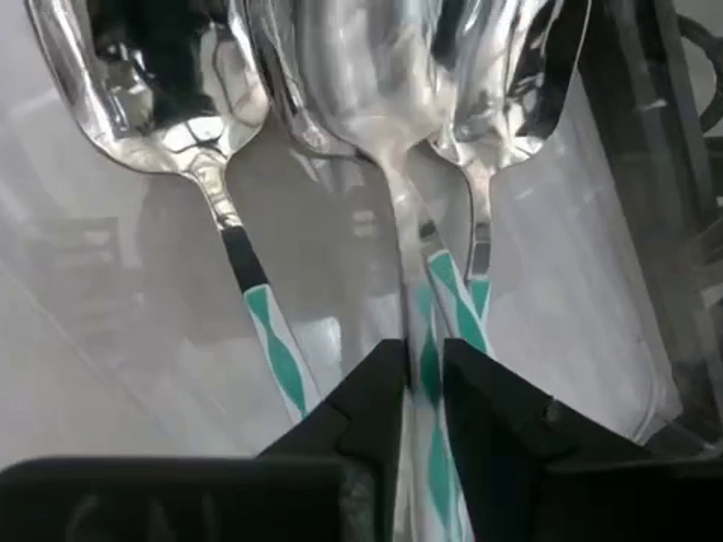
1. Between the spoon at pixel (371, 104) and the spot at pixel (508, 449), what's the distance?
0.074 m
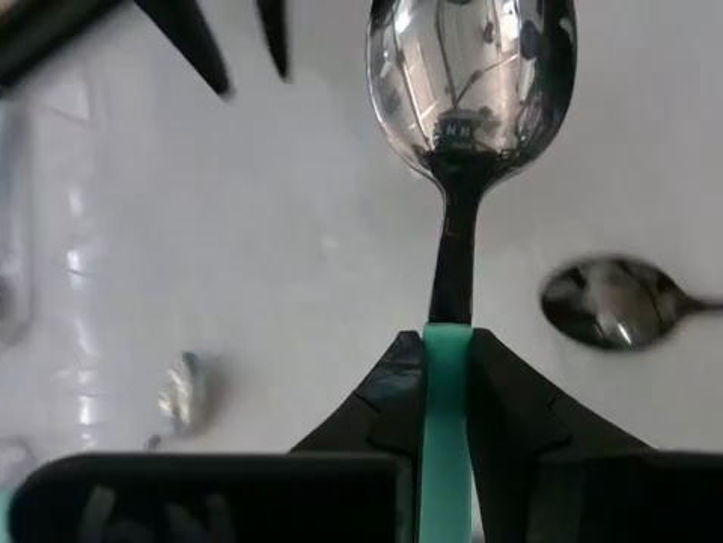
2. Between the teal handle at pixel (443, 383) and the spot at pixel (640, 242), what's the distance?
0.159 m
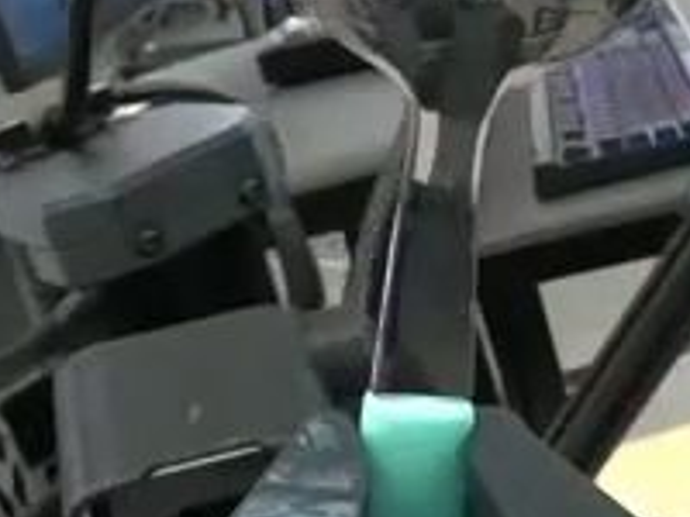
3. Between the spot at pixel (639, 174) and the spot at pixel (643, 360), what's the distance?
0.391 m
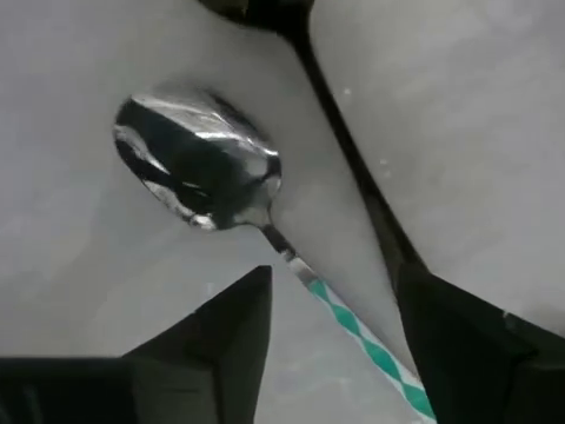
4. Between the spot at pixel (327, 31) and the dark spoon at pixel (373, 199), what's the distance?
0.055 m
